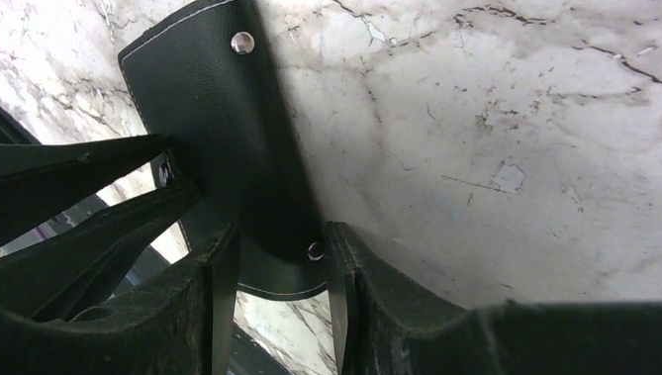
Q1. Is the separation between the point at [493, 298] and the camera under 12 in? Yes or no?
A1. yes

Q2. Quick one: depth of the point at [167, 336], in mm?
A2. about 66 mm

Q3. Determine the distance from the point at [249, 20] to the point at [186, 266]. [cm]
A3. about 7.5 cm

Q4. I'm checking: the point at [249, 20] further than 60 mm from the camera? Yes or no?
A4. yes

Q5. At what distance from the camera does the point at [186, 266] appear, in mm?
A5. about 98 mm

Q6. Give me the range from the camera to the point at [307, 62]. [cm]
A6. about 12.8 cm

